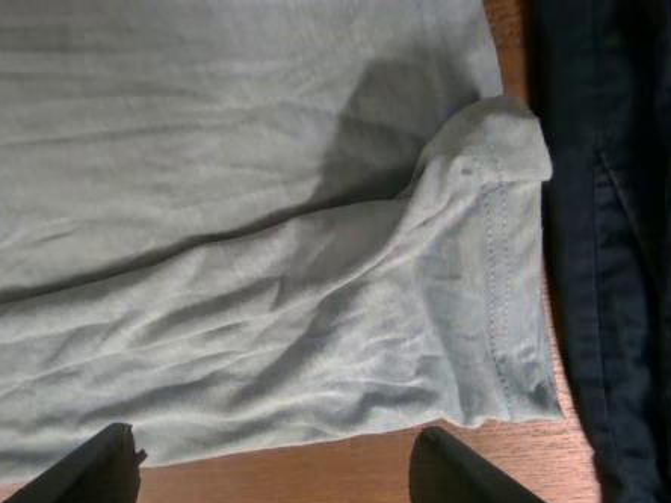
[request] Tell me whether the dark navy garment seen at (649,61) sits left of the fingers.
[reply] no
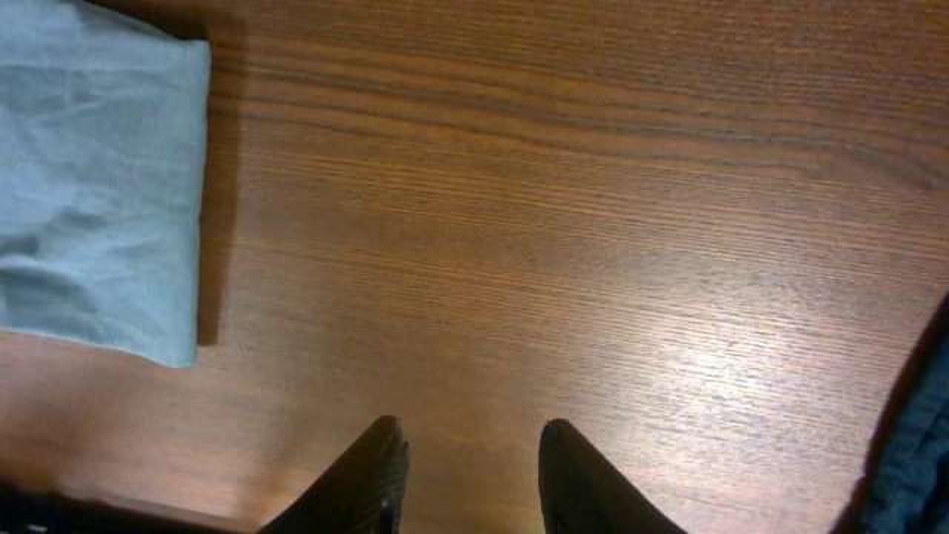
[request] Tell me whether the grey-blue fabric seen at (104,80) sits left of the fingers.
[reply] yes
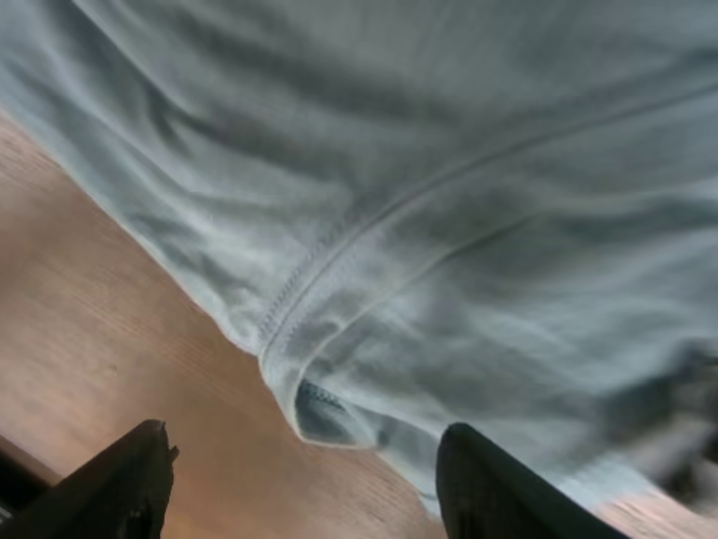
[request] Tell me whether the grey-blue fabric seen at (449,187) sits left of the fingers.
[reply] no
